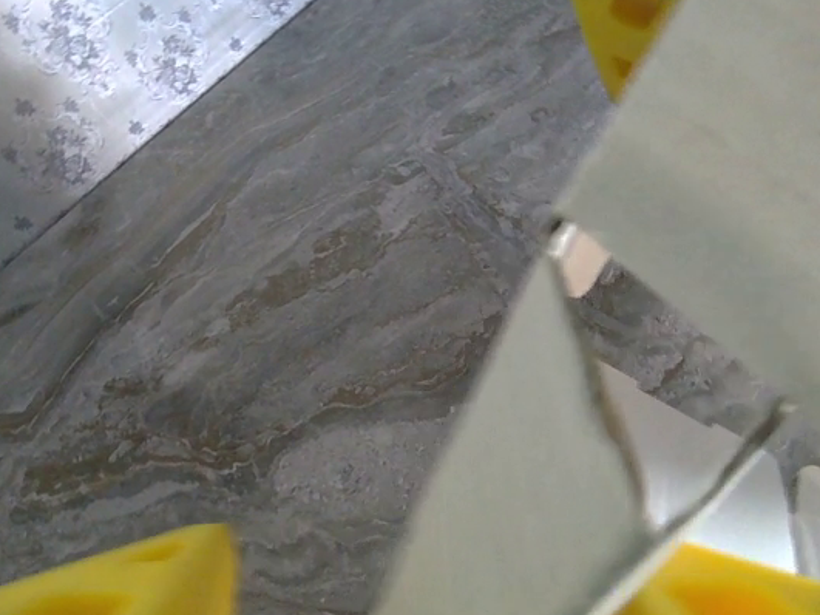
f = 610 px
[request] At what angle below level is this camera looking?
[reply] About 56°.
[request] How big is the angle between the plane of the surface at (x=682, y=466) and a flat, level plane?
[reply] About 4°.
